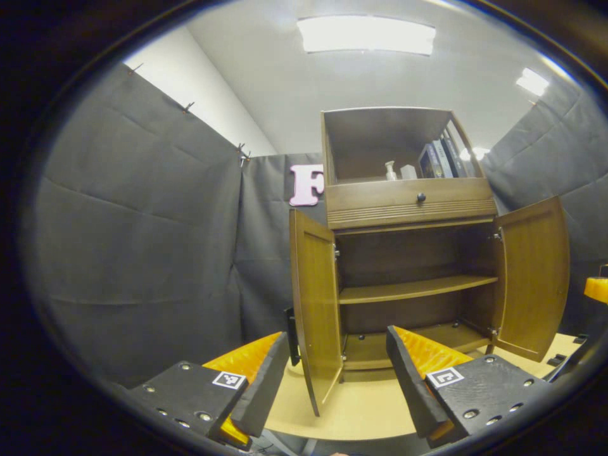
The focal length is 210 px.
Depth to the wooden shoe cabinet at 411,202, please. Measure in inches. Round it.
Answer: Depth: 23in.
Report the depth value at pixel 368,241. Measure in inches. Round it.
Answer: Approximately 35in.
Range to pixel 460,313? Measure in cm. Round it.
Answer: Maybe 69cm.
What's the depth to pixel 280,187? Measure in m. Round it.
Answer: 1.46m, roughly.
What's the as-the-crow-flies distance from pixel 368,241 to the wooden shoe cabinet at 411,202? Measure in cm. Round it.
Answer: ~36cm
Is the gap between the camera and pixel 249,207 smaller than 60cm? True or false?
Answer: False
